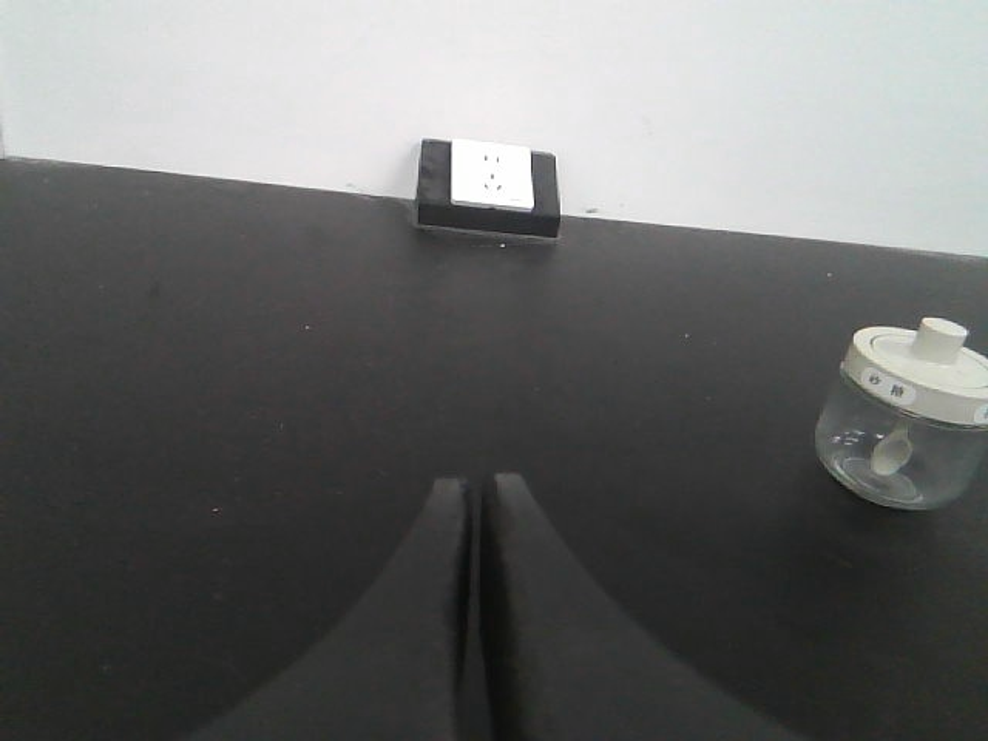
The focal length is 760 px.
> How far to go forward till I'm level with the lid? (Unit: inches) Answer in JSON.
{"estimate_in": 10.3}
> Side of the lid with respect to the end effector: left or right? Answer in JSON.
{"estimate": "right"}
